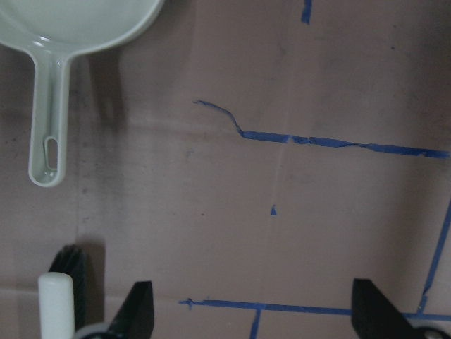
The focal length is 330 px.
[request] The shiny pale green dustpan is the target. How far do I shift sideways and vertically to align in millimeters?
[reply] Left: 202 mm; up: 188 mm
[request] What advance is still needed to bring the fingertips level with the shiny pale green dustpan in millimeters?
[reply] 226 mm
